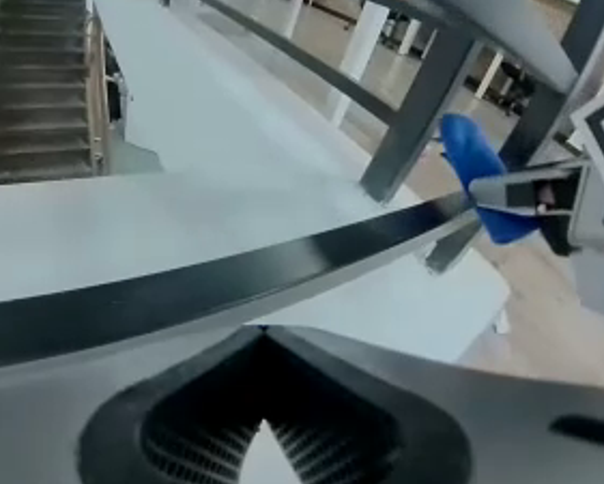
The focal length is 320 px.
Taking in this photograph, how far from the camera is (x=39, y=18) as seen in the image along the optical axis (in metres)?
2.65

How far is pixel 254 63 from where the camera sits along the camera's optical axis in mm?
956

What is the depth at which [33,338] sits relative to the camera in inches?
6.19

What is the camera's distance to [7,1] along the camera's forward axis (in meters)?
2.36

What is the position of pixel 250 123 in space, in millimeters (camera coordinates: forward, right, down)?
(682, -113, -262)

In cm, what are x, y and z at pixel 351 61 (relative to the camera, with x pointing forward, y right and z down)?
(83.5, 15.5, -51.0)

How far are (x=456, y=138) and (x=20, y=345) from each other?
0.39 metres

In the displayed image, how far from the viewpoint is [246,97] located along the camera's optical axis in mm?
739

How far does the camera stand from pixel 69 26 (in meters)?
2.91

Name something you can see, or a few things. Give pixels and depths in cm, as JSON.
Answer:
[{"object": "upright post", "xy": [426, 117], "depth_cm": 46.6}]

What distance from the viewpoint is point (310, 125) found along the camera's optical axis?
0.74 meters

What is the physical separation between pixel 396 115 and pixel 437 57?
0.375ft

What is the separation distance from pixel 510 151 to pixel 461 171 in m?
0.16

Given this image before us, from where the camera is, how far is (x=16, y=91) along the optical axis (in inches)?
100.69
